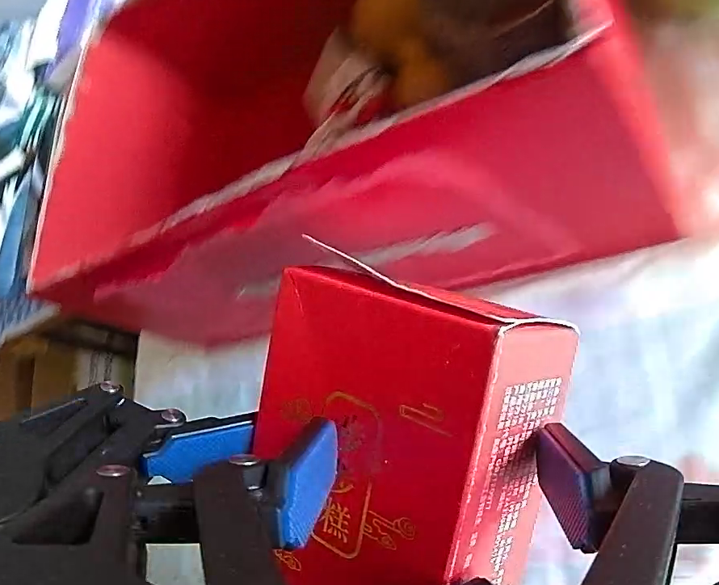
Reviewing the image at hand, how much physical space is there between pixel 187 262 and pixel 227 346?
0.12 m

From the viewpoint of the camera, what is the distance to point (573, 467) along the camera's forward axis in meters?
0.10

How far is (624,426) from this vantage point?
0.655 ft

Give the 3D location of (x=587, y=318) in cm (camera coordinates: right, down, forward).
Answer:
(8.7, 1.0, 21.8)

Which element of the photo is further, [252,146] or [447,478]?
[252,146]

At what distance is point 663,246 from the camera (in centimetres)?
20.6

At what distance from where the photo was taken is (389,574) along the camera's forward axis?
0.13 metres

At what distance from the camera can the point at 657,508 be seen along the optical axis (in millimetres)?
73

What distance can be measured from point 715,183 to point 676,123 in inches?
1.25

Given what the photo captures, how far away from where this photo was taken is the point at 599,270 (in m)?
0.22

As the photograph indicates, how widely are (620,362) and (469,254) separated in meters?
0.07

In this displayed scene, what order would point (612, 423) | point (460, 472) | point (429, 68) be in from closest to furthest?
1. point (460, 472)
2. point (612, 423)
3. point (429, 68)

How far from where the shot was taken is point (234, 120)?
0.40 m

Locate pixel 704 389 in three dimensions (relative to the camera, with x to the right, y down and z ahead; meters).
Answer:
(0.120, 0.035, 0.184)

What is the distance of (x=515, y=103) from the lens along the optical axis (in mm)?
140

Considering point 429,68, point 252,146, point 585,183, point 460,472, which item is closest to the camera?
point 460,472

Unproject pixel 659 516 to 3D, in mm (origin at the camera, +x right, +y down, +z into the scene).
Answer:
(40, 31, 71)

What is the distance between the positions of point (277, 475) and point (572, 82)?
109 mm

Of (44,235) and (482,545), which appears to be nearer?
(482,545)

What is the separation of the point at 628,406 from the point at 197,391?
24.6 centimetres

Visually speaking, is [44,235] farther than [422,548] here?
Yes

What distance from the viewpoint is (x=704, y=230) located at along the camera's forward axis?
0.647ft

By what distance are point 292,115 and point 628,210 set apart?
0.757 feet
